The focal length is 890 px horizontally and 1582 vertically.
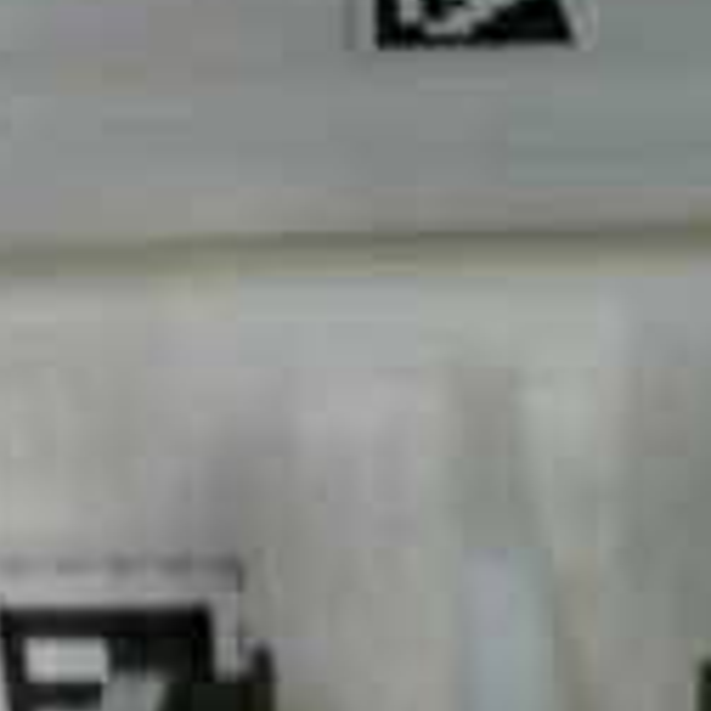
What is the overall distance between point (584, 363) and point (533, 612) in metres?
0.01

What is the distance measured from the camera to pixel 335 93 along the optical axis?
79 millimetres

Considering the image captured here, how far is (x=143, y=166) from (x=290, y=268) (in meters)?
0.01

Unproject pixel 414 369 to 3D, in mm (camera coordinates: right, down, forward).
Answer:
(5, 1, 74)

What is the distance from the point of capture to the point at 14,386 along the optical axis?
7.6 centimetres

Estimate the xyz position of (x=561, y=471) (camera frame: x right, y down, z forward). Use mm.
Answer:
(18, 6, 76)

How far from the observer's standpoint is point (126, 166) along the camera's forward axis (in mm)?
75

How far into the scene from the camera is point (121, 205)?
7.4 centimetres

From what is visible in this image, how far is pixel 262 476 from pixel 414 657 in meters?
0.02

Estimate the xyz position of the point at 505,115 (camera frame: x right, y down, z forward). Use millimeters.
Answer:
(13, -12, 77)

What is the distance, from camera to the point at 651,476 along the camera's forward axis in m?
0.08

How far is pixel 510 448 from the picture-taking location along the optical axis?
76 mm

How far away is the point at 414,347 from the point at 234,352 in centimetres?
1.5

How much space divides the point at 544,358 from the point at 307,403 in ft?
0.07

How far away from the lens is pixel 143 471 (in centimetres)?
7.8

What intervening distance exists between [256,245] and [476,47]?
27 mm

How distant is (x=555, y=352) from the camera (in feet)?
0.24

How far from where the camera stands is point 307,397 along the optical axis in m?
0.07
